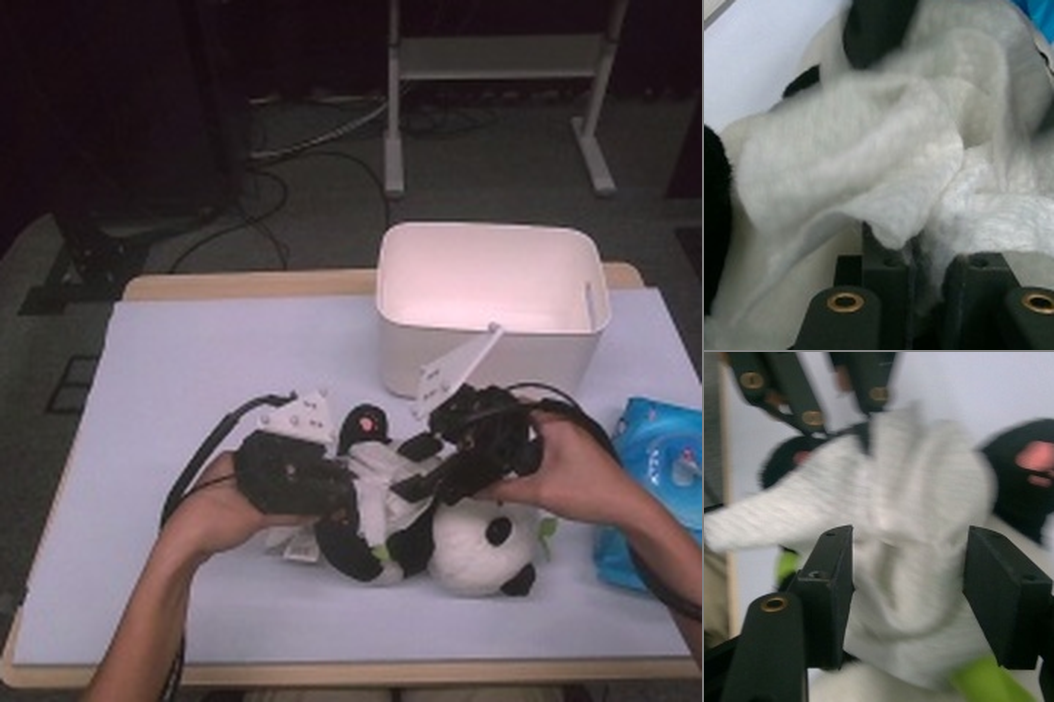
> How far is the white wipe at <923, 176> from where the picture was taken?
0.099 m
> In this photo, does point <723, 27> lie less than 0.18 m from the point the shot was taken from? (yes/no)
no
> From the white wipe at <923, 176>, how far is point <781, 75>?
0.225 m
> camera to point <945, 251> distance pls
0.093 m
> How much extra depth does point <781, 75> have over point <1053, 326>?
0.235 m
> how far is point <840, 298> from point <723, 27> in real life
0.298 m
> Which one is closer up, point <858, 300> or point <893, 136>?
point <858, 300>
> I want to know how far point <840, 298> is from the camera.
0.073 m
